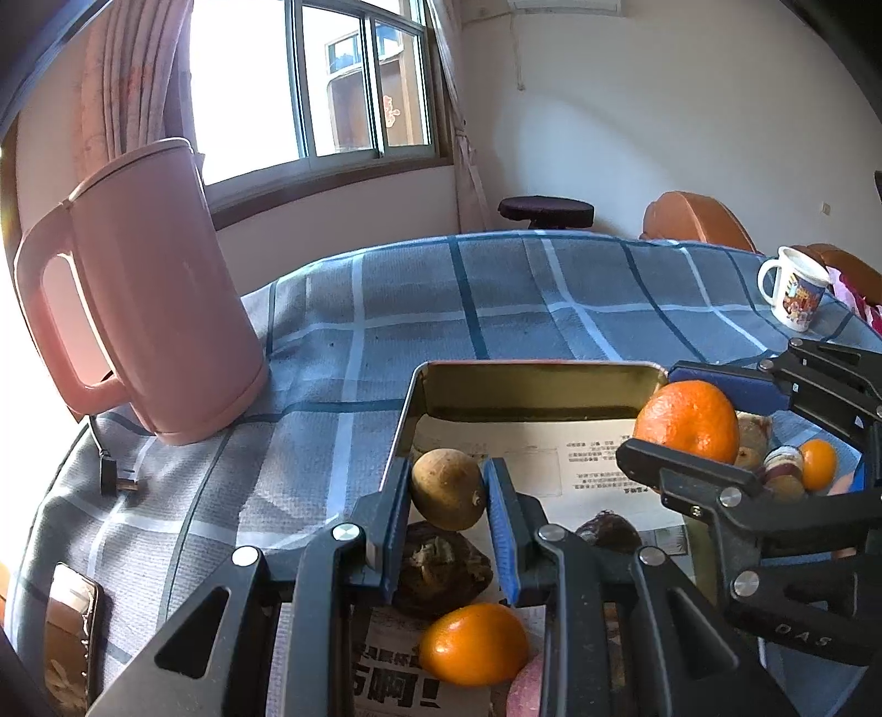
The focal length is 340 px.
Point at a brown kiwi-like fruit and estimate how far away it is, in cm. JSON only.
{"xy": [448, 494], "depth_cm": 10.2}
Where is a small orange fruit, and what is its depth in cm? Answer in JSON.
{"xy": [476, 646], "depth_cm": 8.6}
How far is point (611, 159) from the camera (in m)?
1.766
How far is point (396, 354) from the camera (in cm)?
28.0
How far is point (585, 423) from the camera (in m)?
0.201
